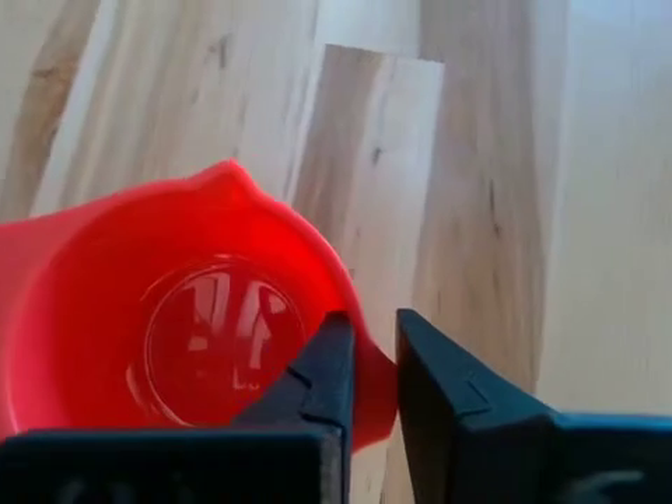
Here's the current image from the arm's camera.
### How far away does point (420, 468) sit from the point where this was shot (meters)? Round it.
It's about 0.08 meters away.

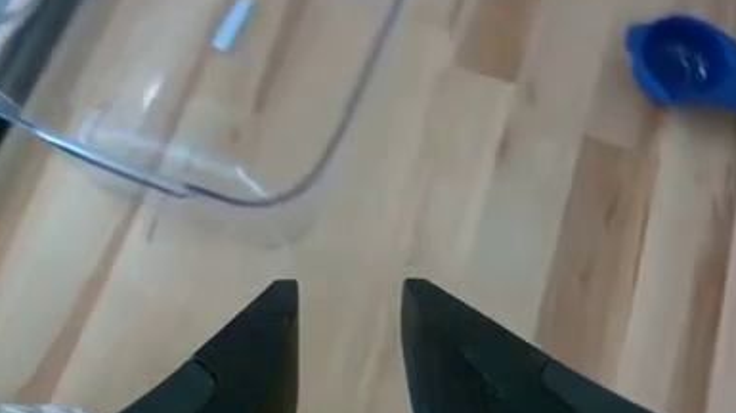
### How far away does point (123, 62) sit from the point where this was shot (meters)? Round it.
It's about 0.37 meters away.

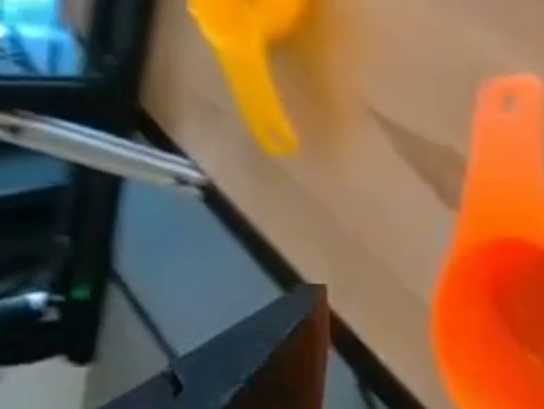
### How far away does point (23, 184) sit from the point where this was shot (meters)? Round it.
It's about 3.01 meters away.

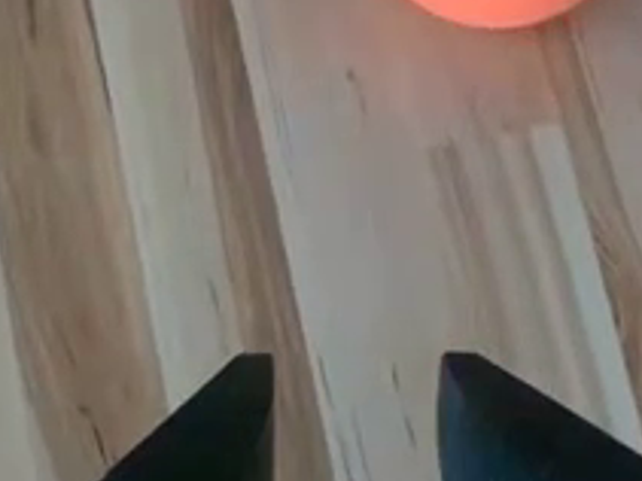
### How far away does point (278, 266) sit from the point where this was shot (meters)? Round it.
It's about 0.30 meters away.

